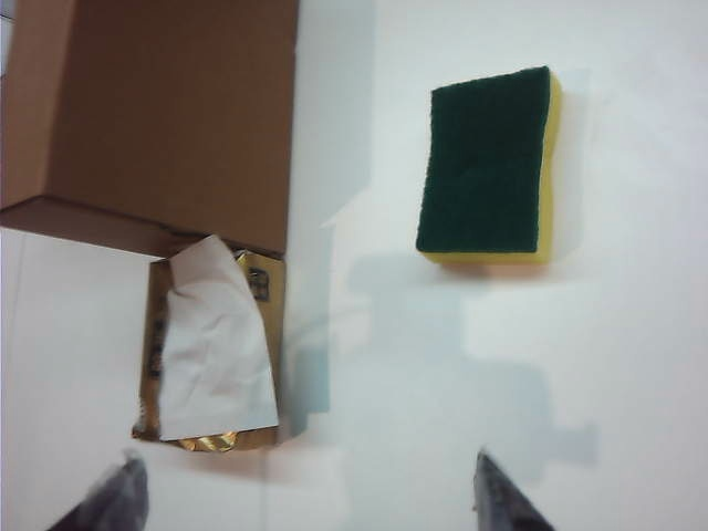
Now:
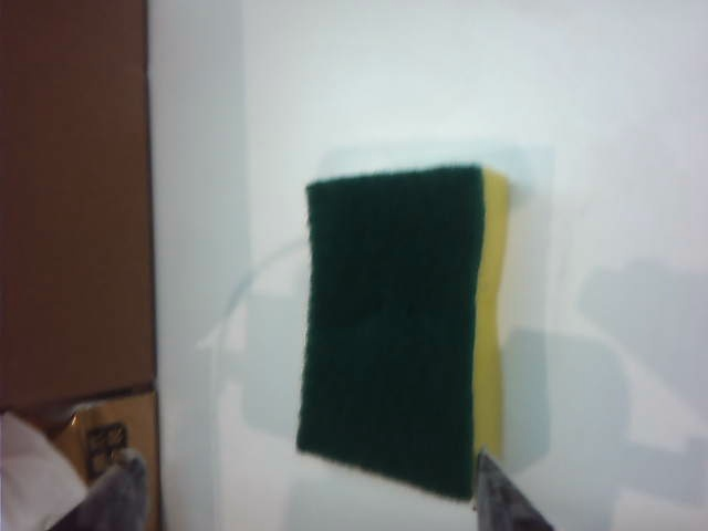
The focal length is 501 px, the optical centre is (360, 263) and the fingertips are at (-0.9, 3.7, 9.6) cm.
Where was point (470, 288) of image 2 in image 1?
[540, 135]
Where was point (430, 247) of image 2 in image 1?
[515, 116]
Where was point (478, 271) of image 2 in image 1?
[544, 128]
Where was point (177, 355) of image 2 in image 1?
[303, 236]
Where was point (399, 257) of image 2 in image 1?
[493, 126]
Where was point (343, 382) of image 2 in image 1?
[450, 205]
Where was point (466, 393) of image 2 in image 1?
[534, 195]
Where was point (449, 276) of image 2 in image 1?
[526, 131]
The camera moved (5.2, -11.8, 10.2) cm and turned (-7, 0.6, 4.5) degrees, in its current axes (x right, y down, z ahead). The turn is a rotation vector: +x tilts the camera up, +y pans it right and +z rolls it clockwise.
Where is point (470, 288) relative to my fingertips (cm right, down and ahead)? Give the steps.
Same point in image 1: (540, 135)
Lens distortion: small
Corrected for the turn = (540, 135) rotated by (7, -0.6, -4.5) degrees = (528, 54)
Shift in y = 54 − 288 = -234 px
Pixels from centre = 54 − 263 = -209 px
Depth = (focal length × move down − pixels from centre × move ahead) ÷ shift = (501 × (-11.8) − (-209) × 10.2) ÷ (-234) = (-5911.8 − (-2131.8)) ÷ (-234) = -3780 ÷ (-234) = 16.2 cm
Right of the camera = (x − centre x) × depth ÷ focal length = (470 − 360) × 16.2 ÷ 501 = 3.6 cm
Down from the camera = (y − centre y) × depth ÷ focal length = (288 − 263) × 16.2 ÷ 501 = 0.8 cm
Offset = (right, down, depth) − fingertips = (3.6, 0.8, 16.2) − (-0.9, 3.7, 9.6) = (4.5, -2.9, 6.6) cm
If I closed now, would that point be between the fingertips? no
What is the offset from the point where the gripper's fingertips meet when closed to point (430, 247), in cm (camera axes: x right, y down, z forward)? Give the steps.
Same point in image 1: (515, 116)
Lens distortion: small
Corrected for the turn = (515, 116) rotated by (7, -0.6, -4.5) degrees = (501, 35)
Shift in y = 35 − 247 = -212 px
Pixels from centre = 35 − 263 = -228 px
Depth = (focal length × move down − pixels from centre × move ahead) ÷ shift = (501 × (-11.8) − (-228) × 10.2) ÷ (-212) = (-5911.8 − (-2325.6)) ÷ (-212) = -3586.2 ÷ (-212) = 16.9 cm
Right of the camera = (x − centre x) × depth ÷ focal length = (430 − 360) × 16.9 ÷ 501 = 2.4 cm
Down from the camera = (y − centre y) × depth ÷ focal length = (247 − 263) × 16.9 ÷ 501 = -0.5 cm
Offset = (right, down, depth) − fingertips = (2.4, -0.5, 16.9) − (-0.9, 3.7, 9.6) = (3.3, -4.2, 7.3) cm
If I closed now, would that point be between the fingertips? no
